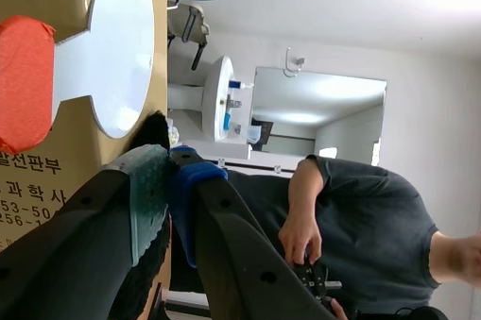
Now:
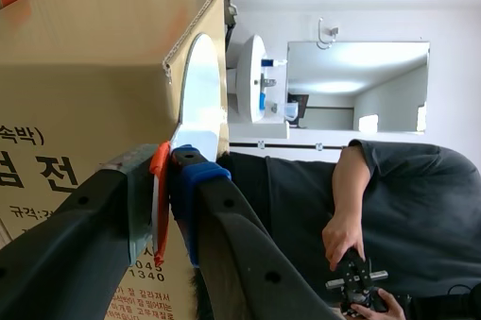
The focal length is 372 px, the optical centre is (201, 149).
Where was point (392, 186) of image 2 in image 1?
[342, 205]
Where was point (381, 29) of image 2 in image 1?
[343, 64]
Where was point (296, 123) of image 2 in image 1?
[258, 147]
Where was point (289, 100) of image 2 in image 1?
[253, 124]
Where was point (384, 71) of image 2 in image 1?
[344, 104]
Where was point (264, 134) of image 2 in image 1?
[225, 153]
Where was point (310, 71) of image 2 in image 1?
[275, 98]
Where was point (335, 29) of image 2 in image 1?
[302, 59]
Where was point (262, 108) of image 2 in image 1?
[226, 128]
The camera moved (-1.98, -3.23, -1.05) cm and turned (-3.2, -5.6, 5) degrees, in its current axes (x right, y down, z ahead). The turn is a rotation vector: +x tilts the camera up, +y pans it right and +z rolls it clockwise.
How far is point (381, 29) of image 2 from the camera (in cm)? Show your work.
Match in image 1: (343, 64)
Lens distortion: small
Corrected for the turn = (343, 64) rotated by (3.2, 5.6, -5) degrees = (380, 23)
Shift in y = 23 − 29 = -6 px, too small to triangulate
Depth by eye ≈ 244.0 cm
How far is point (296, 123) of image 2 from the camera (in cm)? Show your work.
Match in image 1: (258, 147)
Lens distortion: small
Corrected for the turn = (258, 147) rotated by (3.2, 5.6, -5) degrees = (295, 119)
Shift in y = 119 − 123 = -4 px, too small to triangulate
Depth by eye ≈ 273.1 cm
